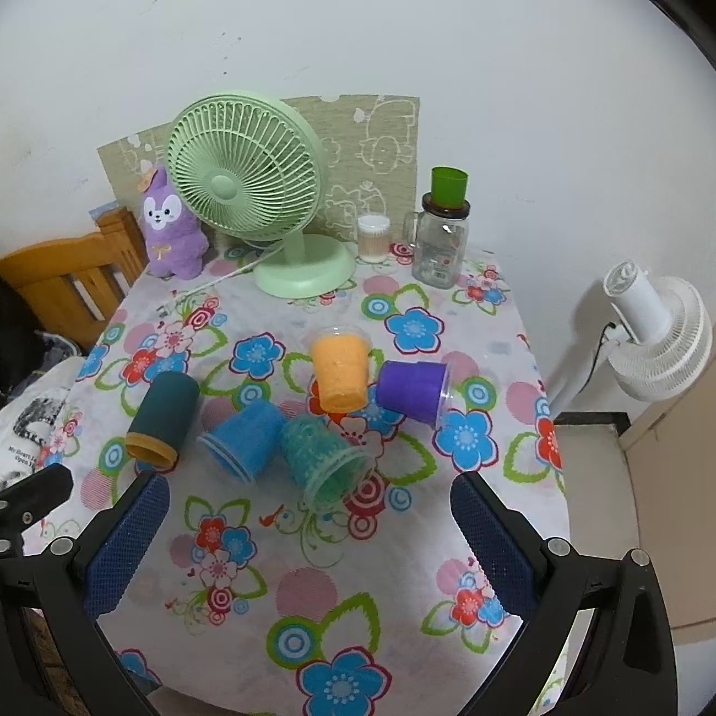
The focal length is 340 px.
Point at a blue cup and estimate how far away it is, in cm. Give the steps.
Location: (243, 443)
Endpoints: (230, 416), (270, 458)
Size in the image = sqrt((270 - 230)^2 + (458 - 416)^2) = 58 px
Physical size: about 5.9 cm
Distance = focal length * physical size / size in the image = 340 * 5.9 / 58 = 34.6 cm
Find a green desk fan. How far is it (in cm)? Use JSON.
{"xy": [245, 160], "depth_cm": 31.0}
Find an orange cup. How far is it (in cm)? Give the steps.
Location: (340, 349)
Endpoints: (340, 326), (340, 412)
Size in the image = 412 - 326 = 86 px
Physical size: about 9.8 cm
Distance = focal length * physical size / size in the image = 340 * 9.8 / 86 = 38.7 cm
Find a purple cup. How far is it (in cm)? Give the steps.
Location: (411, 389)
Endpoints: (409, 416), (417, 362)
Size in the image = sqrt((417 - 409)^2 + (416 - 362)^2) = 55 px
Physical size: about 5.9 cm
Distance = focal length * physical size / size in the image = 340 * 5.9 / 55 = 36.5 cm
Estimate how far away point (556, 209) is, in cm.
46.7
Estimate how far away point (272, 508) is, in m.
0.338
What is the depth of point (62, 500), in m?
0.120
